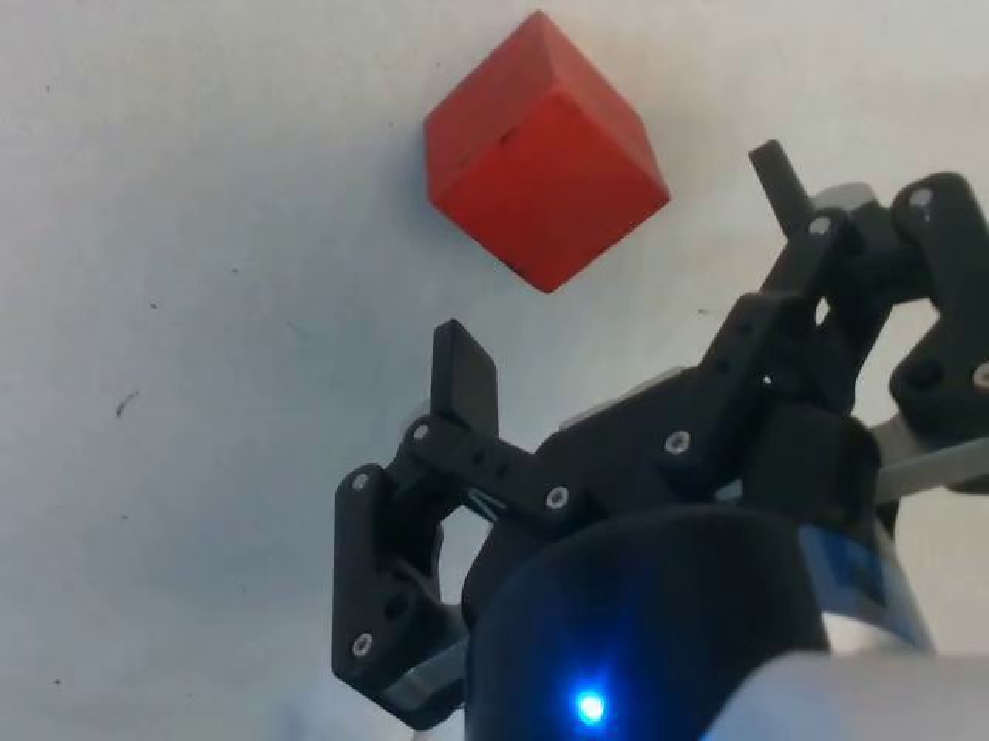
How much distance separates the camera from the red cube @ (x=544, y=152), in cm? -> 25.0
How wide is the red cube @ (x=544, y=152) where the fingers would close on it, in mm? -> 68
